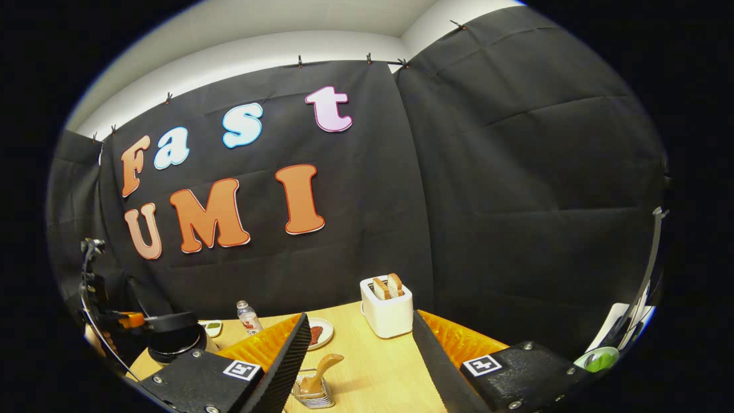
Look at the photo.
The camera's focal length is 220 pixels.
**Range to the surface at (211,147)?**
70.9 centimetres

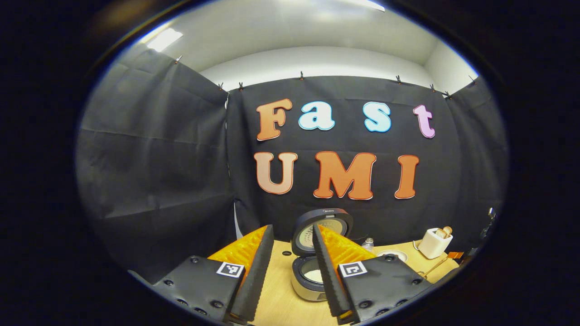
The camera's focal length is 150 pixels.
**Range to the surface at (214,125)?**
94.4 centimetres

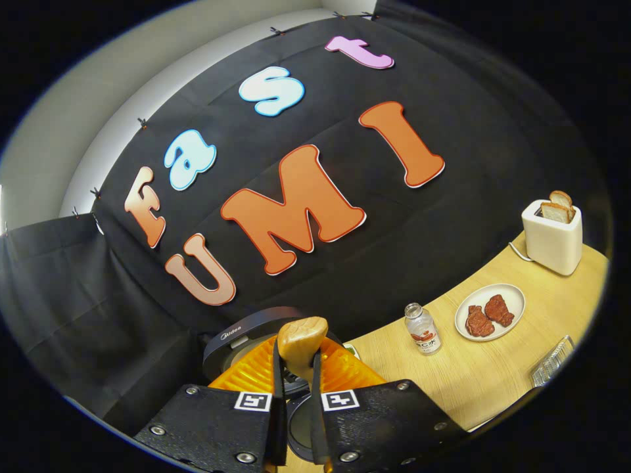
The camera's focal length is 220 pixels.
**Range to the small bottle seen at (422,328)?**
37.4 centimetres

